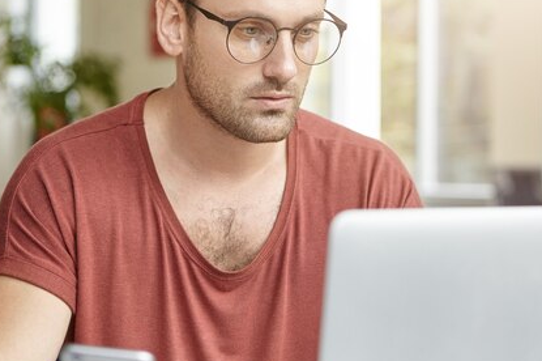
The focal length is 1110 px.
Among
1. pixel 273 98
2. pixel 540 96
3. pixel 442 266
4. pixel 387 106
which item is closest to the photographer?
pixel 442 266

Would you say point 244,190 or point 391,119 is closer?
point 244,190

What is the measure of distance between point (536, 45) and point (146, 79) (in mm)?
2861

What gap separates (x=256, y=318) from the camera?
5.09 feet

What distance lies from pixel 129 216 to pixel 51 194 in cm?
11

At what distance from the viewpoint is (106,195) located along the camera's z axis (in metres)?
1.56

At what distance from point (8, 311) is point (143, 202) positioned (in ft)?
0.88

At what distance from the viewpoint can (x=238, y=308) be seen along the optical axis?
1.54 metres

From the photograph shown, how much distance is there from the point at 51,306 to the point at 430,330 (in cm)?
67

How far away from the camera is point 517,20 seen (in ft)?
18.6

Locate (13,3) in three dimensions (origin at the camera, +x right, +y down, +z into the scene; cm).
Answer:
(-207, -143, 902)

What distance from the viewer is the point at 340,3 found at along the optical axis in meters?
6.72

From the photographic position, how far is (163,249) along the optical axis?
5.04 ft

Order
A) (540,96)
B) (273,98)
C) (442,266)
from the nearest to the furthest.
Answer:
(442,266) < (273,98) < (540,96)

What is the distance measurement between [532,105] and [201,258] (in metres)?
4.36

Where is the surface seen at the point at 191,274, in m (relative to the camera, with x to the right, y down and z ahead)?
(-0.11, 0.13, 1.53)

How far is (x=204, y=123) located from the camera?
1.61 metres

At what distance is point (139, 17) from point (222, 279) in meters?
6.22

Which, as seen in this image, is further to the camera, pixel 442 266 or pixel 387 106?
pixel 387 106

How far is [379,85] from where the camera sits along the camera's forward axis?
21.8 ft

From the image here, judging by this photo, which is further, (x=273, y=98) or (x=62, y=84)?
(x=62, y=84)

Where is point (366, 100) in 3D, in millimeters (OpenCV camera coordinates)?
(574, -483, 6669)

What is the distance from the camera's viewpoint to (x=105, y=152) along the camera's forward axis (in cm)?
160
